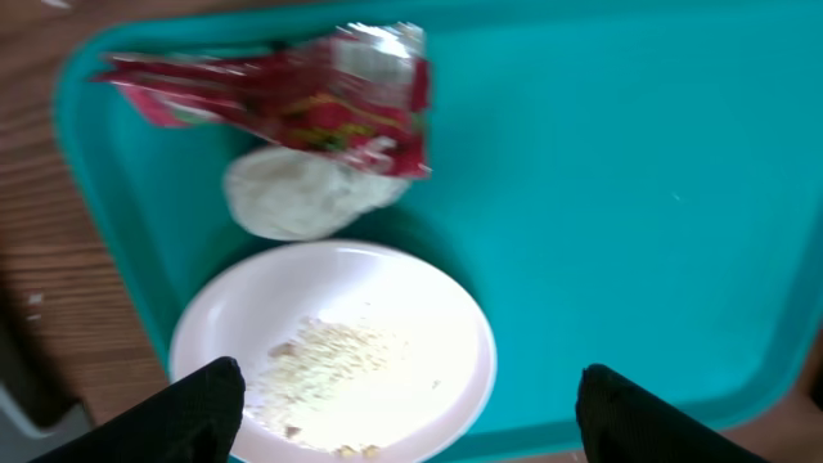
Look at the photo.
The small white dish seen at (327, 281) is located 142 millimeters from the end effector's fingertips.
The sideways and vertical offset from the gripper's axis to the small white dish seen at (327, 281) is 47 millimeters left and 52 millimeters down.
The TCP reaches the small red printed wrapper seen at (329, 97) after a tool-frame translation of 33 millimeters left, 47 millimeters up and 106 millimeters forward.
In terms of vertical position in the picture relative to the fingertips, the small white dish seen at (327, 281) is further up.
